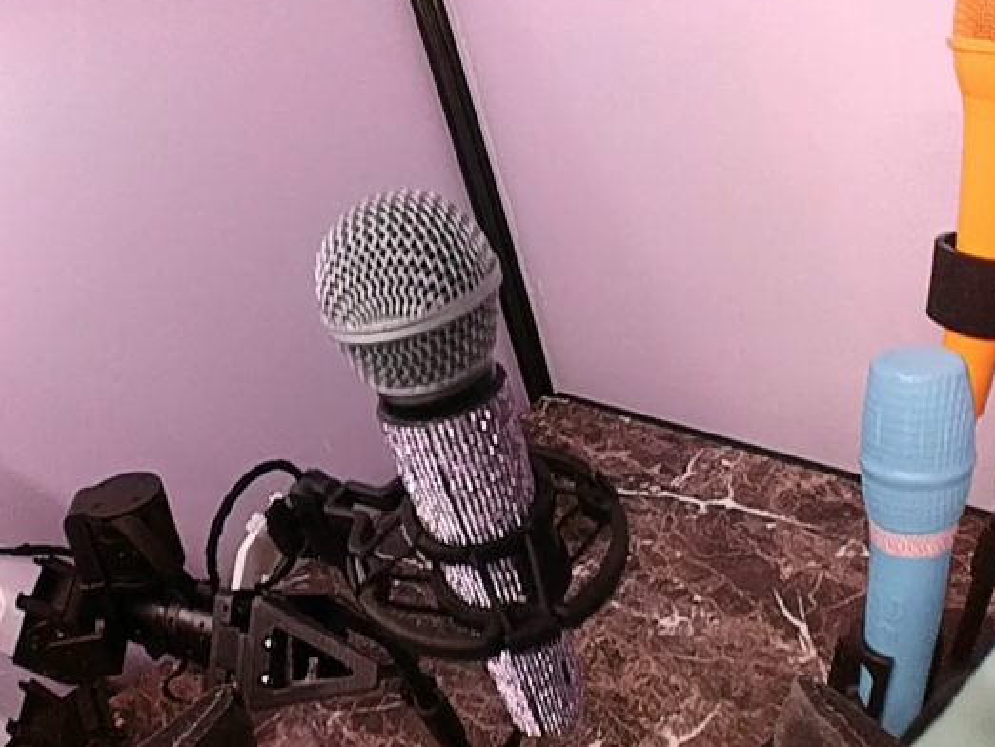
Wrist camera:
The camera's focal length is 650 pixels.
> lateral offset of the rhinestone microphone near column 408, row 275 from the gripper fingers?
0.027 metres left
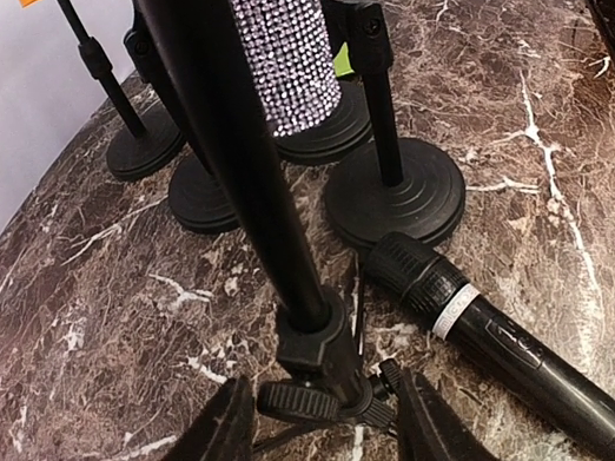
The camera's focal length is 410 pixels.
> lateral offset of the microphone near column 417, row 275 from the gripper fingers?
0.057 metres right
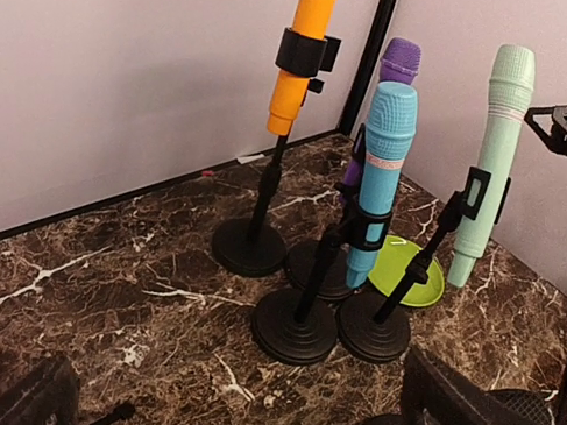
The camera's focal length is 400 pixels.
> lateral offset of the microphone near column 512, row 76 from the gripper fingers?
0.246 metres right
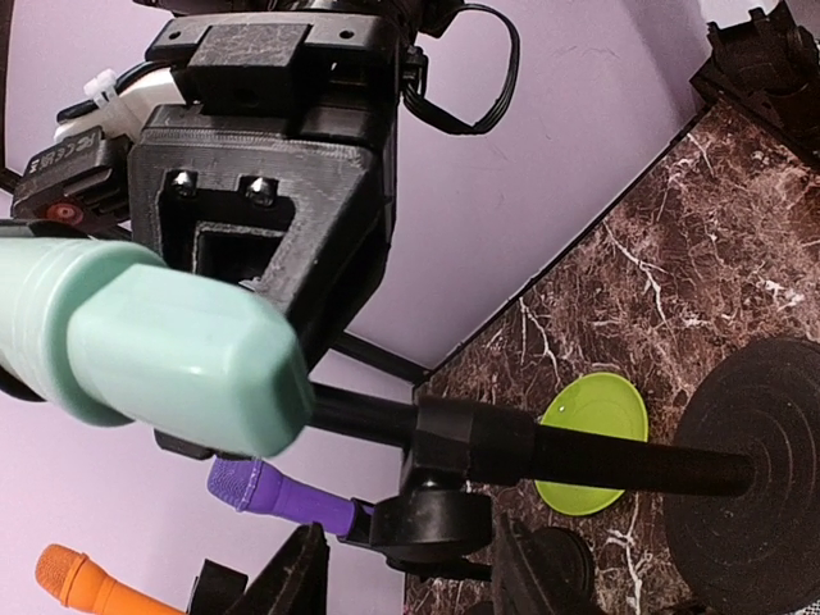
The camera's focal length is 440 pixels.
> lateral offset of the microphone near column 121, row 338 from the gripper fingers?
0.038 metres left
